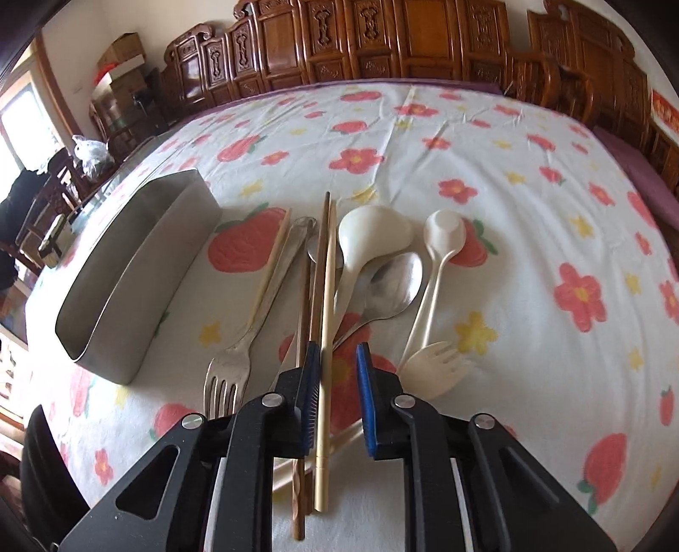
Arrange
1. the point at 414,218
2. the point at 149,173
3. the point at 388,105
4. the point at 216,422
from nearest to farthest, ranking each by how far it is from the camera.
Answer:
the point at 216,422 < the point at 414,218 < the point at 388,105 < the point at 149,173

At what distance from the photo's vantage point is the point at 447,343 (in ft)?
0.430

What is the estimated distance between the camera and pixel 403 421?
72mm

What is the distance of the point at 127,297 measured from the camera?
0.148 metres

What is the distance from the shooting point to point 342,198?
8.64 inches

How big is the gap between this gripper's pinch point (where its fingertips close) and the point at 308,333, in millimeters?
28

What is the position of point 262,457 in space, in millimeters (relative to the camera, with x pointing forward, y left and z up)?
(53, 19, -42)

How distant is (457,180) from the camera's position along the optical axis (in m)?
0.210

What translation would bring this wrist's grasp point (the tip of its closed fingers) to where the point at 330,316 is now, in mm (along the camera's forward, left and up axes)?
(12, 5, 20)

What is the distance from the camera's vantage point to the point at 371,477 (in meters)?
0.103

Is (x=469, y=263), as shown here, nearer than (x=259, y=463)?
No

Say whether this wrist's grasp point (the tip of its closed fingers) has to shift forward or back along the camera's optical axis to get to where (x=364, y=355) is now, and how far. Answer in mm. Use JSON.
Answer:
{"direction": "back", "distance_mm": 21}

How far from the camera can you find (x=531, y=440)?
0.092m

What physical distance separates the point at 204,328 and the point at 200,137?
0.506 metres

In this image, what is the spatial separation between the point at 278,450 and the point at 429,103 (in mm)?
473

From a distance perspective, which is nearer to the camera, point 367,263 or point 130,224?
point 367,263

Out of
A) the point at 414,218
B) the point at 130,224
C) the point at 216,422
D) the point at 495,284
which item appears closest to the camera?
the point at 216,422

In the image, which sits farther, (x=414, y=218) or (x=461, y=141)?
(x=461, y=141)

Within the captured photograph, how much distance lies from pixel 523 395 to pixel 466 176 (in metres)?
0.197

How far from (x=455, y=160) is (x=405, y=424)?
255 mm

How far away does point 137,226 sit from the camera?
0.790ft

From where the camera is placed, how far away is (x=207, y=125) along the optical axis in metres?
0.509

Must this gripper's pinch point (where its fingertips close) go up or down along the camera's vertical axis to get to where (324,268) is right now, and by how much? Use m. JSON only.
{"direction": "up", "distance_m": 0.047}

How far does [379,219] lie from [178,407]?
0.185 metres

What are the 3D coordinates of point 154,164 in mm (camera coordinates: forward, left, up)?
(452, 430, 286)

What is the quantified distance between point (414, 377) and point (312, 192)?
0.186 m

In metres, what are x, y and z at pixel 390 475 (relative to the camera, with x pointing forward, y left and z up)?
(0.102, -0.026, -0.093)
